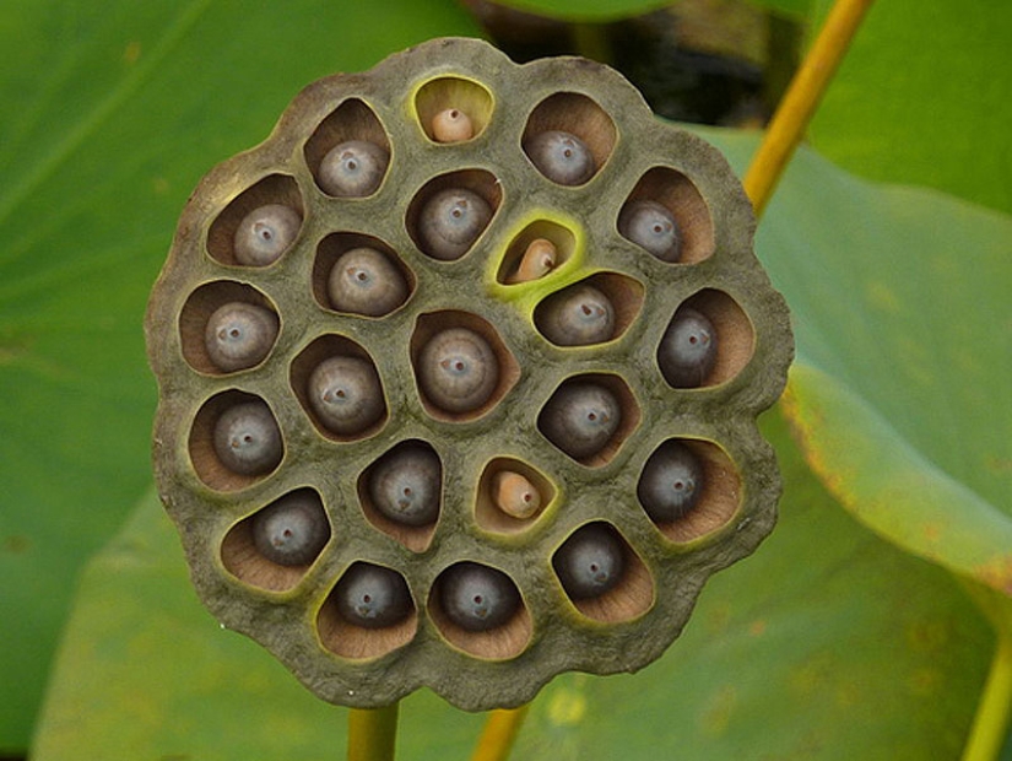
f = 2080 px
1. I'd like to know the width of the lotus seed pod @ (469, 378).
10cm.
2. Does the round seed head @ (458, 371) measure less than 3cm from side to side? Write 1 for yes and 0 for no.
1
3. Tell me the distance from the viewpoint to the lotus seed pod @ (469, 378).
31cm.
